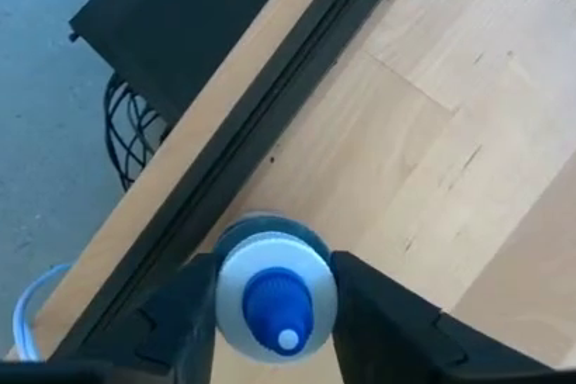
So how far away from us is the cap at pixel [276, 291] in this picture? I need it in inches. Round it.
Around 3 in

